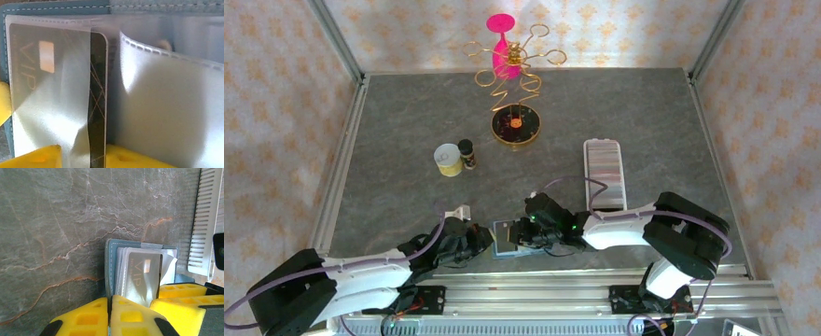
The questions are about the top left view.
Camera-to-silver VIP credit card at (59, 102) range, in millimeters?
about 95 millimeters

How far vertically does the silver VIP credit card at (59, 102) sit from the gripper's forward line, in the gripper's own frame, in millimeters?
17 millimeters up

If I wanted my jaws lined up with the silver VIP credit card at (59, 102), how far would I slide sideways, in millimeters?
9 millimeters left

